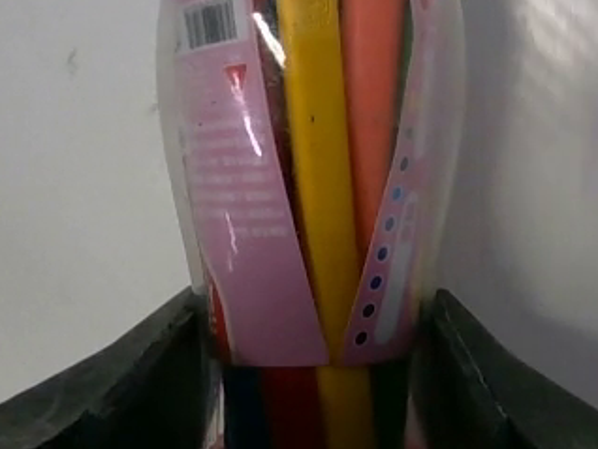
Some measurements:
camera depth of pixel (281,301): 4.4 inches
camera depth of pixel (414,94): 4.2 inches
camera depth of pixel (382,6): 4.1 inches
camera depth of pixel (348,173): 4.2 inches
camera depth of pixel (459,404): 3.9 inches
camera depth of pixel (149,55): 7.0 inches
